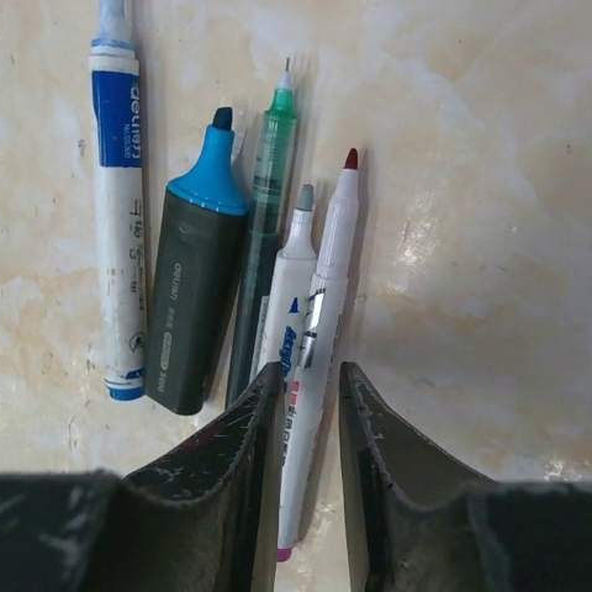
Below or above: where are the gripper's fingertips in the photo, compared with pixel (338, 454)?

above

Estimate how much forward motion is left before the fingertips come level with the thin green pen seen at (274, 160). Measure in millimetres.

43 millimetres

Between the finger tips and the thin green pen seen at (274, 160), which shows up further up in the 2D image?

the thin green pen seen at (274, 160)

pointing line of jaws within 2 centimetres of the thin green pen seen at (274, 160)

no

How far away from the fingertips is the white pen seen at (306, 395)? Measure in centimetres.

1.2 centimetres

